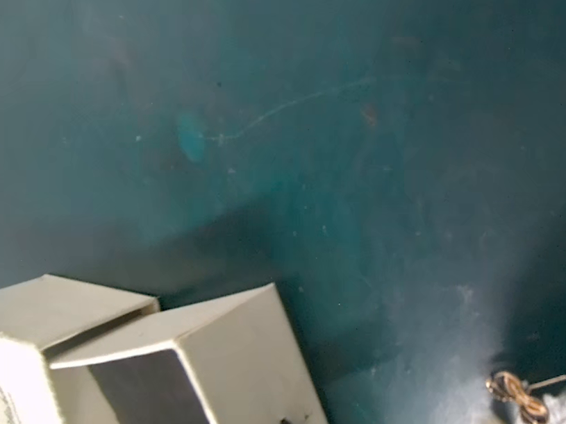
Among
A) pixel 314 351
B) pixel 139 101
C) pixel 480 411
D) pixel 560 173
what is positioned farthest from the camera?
pixel 139 101

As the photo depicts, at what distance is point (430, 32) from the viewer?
0.099 meters

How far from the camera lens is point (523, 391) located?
3.73 inches

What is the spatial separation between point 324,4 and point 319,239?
0.185 ft

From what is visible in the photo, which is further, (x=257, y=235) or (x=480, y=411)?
(x=257, y=235)

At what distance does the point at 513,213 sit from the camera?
0.092 meters

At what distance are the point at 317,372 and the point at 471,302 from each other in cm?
5.8

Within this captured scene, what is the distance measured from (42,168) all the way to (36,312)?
0.057 meters

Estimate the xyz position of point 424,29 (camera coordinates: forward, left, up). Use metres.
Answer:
(0.100, -0.031, 0.038)

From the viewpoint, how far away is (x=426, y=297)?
112 millimetres

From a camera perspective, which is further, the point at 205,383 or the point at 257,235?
the point at 257,235

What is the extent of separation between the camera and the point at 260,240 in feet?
0.487

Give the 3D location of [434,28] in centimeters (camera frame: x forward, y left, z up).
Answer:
(9.8, -3.3, 3.7)

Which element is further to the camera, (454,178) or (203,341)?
(203,341)

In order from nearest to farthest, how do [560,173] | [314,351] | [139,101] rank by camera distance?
[560,173] → [314,351] → [139,101]

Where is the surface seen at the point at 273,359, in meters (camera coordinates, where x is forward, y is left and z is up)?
(0.137, 0.001, -0.039)

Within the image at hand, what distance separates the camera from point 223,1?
0.139m

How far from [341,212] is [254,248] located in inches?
1.41

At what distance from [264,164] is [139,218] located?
65 millimetres

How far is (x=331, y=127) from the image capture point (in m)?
0.122

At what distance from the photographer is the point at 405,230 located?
0.113 metres

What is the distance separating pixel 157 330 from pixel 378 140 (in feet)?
0.260

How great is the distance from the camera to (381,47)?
0.108m
